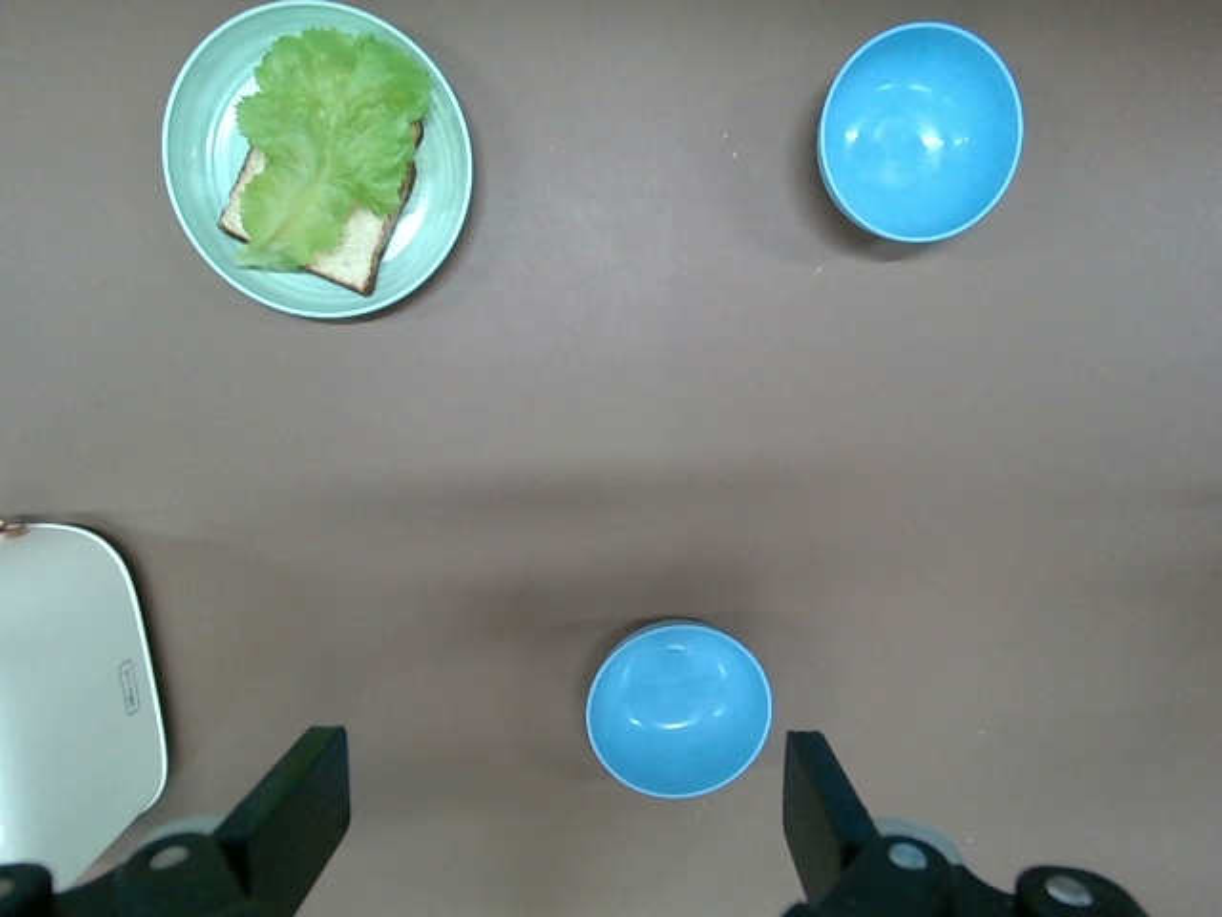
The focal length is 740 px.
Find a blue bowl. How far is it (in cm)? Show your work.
Pixel: (678, 709)
Opposite edges: (587, 709), (772, 709)
Size in pixels = 772 - 587 = 185 px
Physical size ≈ 13.6 cm
Depth = focal length * physical size / size in pixels = 740 * 13.6 / 185 = 54.4 cm
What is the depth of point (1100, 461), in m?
0.565
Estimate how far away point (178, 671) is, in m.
0.560
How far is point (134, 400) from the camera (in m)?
0.522
